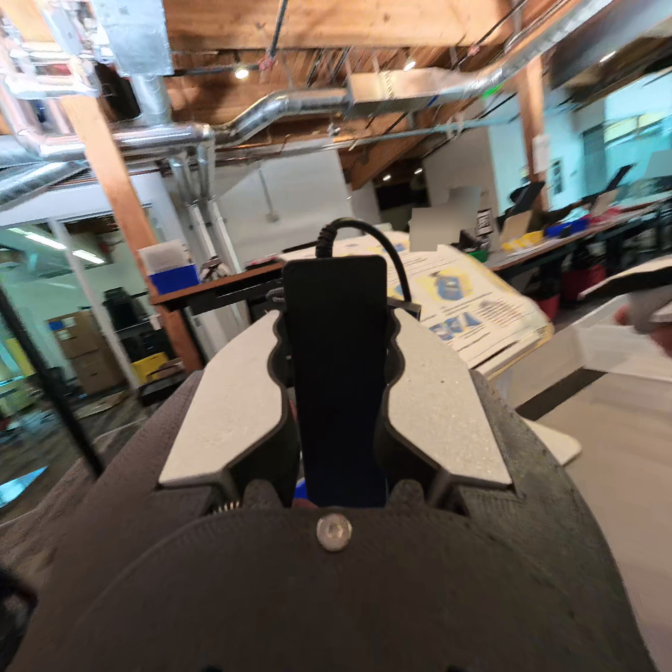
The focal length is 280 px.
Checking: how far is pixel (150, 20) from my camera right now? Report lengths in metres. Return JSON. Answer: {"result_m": 1.53}
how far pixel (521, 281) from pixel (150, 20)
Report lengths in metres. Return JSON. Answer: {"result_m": 3.66}
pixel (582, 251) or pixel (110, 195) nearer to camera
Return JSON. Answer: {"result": "pixel (110, 195)"}
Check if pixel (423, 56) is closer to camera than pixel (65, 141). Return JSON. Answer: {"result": false}
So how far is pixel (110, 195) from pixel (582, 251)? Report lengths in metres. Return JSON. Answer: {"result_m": 4.34}
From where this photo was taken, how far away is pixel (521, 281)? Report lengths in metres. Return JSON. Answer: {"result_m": 3.17}
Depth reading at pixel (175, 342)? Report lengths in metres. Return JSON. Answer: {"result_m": 2.32}
